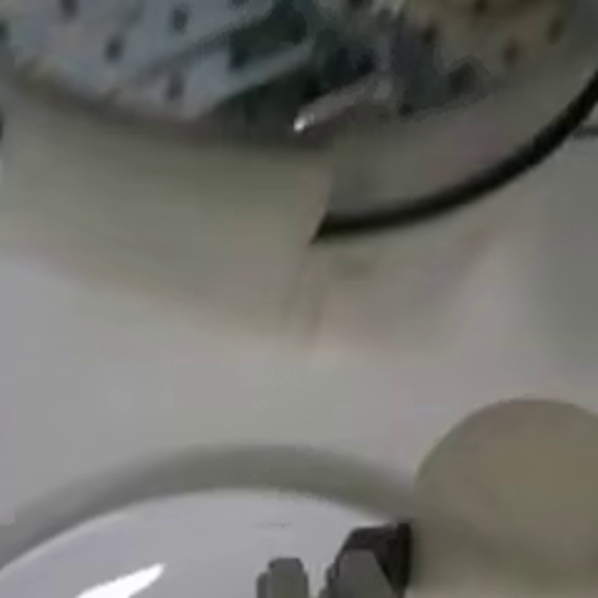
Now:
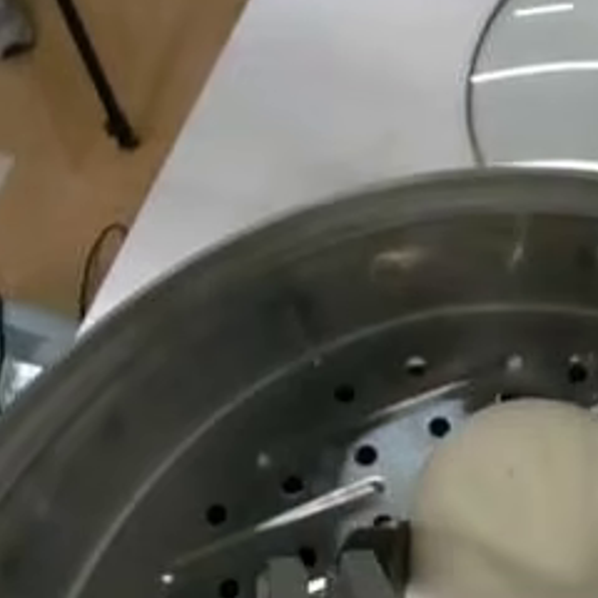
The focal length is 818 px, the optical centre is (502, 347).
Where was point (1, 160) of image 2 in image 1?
out of view
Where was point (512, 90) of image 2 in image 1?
out of view
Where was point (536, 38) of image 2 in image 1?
out of view
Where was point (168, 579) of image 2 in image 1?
out of view
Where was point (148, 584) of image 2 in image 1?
out of view
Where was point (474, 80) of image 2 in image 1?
out of view
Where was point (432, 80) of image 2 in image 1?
out of view
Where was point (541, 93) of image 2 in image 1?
out of view
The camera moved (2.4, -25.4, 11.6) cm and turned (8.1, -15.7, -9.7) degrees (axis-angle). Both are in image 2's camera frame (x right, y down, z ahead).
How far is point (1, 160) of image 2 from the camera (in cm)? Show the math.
In image 1: out of view, so can't triangulate
Depth by eye ~ 134.7 cm
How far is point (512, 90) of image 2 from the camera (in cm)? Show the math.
In image 1: out of view, so can't triangulate
Depth by eye ~ 49.4 cm
